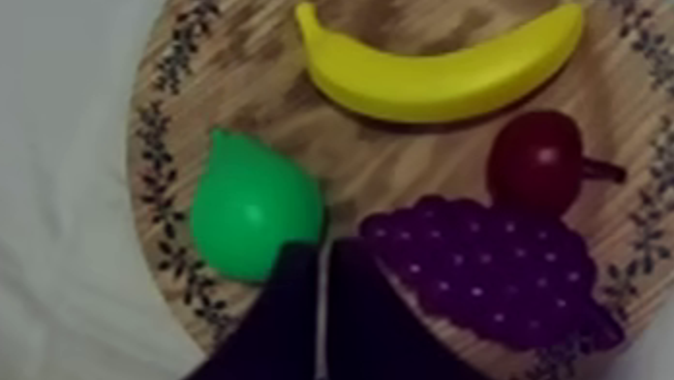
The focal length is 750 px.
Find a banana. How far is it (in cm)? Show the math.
Pixel: (440, 88)
Edge pixels: (308, 62), (562, 64)
Size in the image = √((562 − 308)² + (64 − 62)²) = 254 px
Actual size ≈ 13.1 cm
Depth = focal length × actual size / size in the image = 750 × 13.1 / 254 = 38.7 cm
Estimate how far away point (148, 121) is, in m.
0.441
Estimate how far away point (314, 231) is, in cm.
36.9
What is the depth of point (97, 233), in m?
0.455
